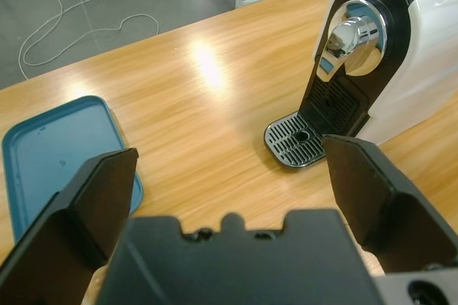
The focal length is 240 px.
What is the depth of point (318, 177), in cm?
33.6
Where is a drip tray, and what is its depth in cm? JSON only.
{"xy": [294, 142], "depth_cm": 33.7}
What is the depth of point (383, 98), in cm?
22.7
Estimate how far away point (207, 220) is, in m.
0.313
